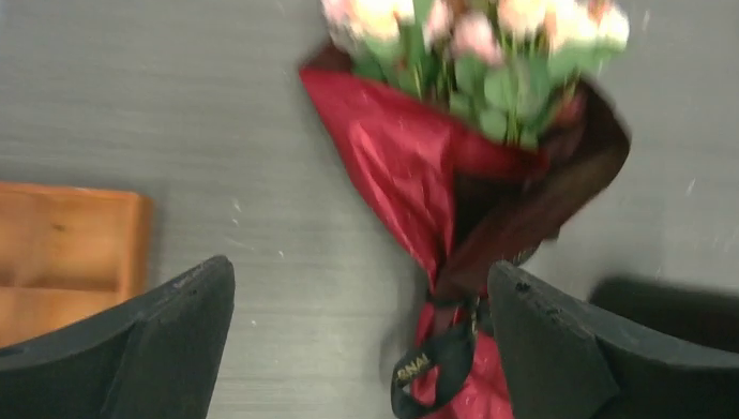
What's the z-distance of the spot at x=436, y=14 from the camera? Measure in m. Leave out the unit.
0.447
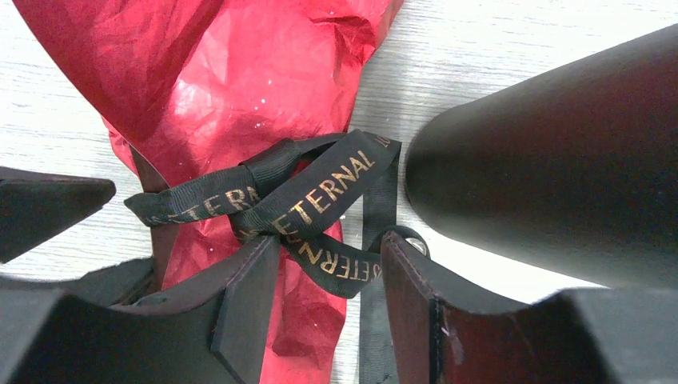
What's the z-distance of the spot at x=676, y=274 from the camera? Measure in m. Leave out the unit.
0.076
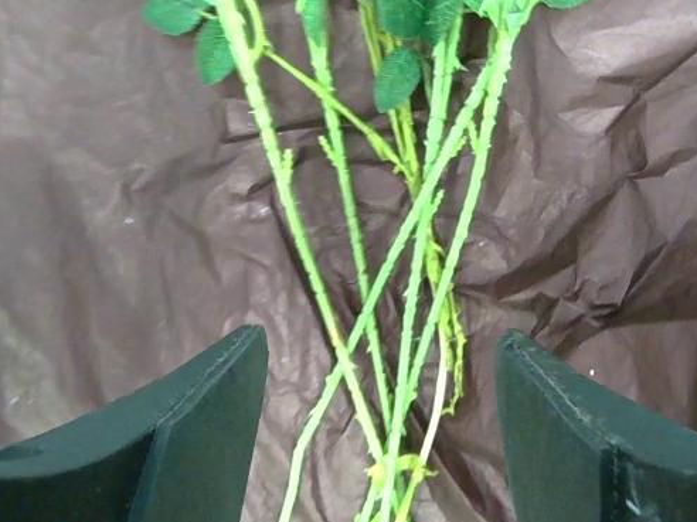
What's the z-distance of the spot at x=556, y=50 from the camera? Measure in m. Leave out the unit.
0.266
